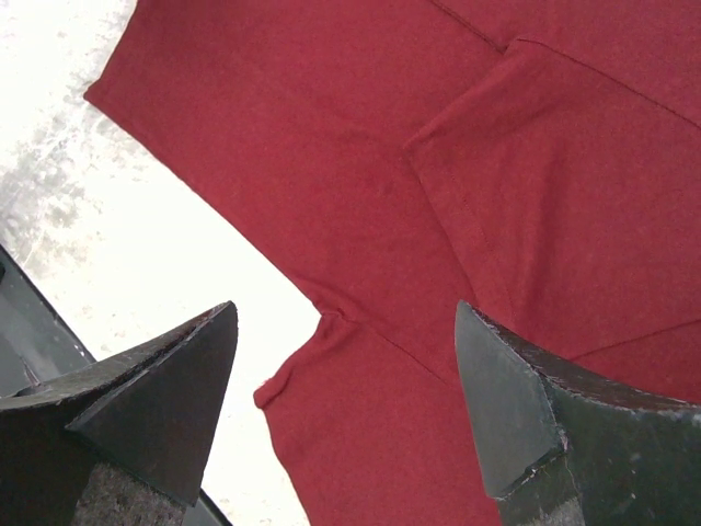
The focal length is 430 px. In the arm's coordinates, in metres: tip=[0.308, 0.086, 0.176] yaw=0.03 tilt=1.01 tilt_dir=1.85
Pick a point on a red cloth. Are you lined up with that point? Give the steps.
Red cloth: pixel (417, 158)
Spot straight below the gripper: (441, 306)
Gap right in the picture ≈ -0.013 m
Gap up in the picture ≈ 0.104 m
Picture right, in the arm's axes = (cos(yaw), sin(yaw)) = (cos(0.03), sin(0.03)) = (1.000, 0.030)
Picture up, in the arm's axes = (-sin(yaw), cos(yaw)) = (-0.030, 1.000)
Move = gap right × picture right + gap up × picture up = -0.013 × (1.000, 0.030) + 0.104 × (-0.030, 1.000) = (-0.016, 0.104) m
New position = tip + move = (0.308, 0.086) + (-0.016, 0.104) = (0.292, 0.190) m
Length of the move = √((-0.016)² + 0.104²) = 0.105 m
Lined up (within 0.02 m)? 0.105 ≥ 0.02, so no
